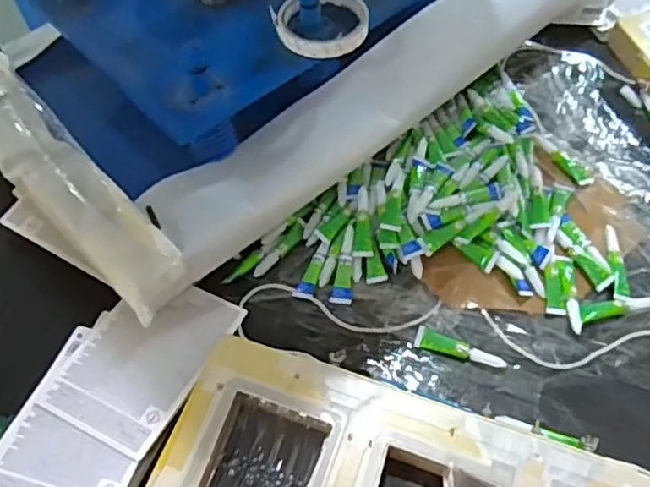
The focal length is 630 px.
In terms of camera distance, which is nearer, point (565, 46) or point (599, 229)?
point (599, 229)

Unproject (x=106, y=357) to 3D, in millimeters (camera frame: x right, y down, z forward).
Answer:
(-198, 103, 573)

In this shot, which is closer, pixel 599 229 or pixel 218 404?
pixel 218 404

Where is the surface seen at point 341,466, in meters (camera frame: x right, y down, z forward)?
(0.013, 0.177, 0.506)

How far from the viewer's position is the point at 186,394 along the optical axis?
1.804 feet

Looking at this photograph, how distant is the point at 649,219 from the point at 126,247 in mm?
527

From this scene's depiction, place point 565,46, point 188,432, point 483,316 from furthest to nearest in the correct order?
point 565,46
point 483,316
point 188,432

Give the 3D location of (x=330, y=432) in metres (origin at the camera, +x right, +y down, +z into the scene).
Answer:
(0.004, 0.154, 0.520)

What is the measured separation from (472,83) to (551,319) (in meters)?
0.300

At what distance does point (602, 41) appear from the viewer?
813mm

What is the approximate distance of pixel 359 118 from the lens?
0.647 metres

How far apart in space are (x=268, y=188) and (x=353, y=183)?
4.31 inches

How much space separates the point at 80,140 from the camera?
63.5 centimetres

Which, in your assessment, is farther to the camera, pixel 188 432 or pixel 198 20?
pixel 198 20

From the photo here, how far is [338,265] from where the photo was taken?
0.635 meters

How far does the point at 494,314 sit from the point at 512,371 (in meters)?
0.057

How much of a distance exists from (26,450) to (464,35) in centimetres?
58.8

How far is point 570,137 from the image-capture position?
72.9cm

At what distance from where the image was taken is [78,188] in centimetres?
59.8

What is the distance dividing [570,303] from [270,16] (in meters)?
0.400

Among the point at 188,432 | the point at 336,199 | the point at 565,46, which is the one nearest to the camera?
the point at 188,432

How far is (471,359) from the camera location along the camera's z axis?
582 millimetres

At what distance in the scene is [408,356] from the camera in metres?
0.590
